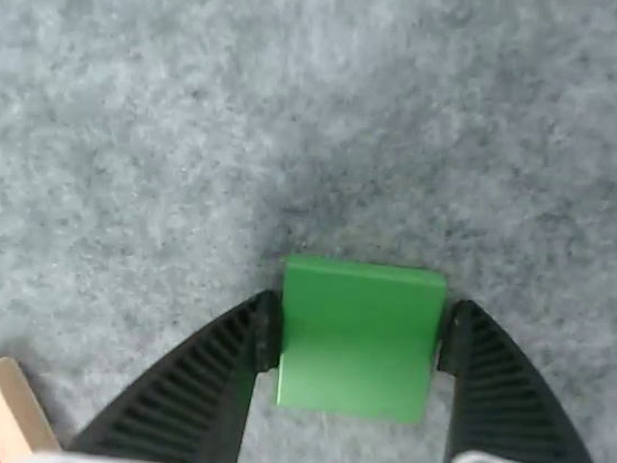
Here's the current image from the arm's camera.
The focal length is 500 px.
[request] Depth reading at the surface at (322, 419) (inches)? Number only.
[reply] 4.9
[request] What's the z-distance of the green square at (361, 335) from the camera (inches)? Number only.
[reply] 4.4
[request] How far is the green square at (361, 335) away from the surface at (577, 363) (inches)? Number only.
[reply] 2.1
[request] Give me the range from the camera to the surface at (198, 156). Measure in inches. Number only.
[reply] 4.2
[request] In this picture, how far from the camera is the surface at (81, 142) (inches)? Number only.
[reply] 4.2
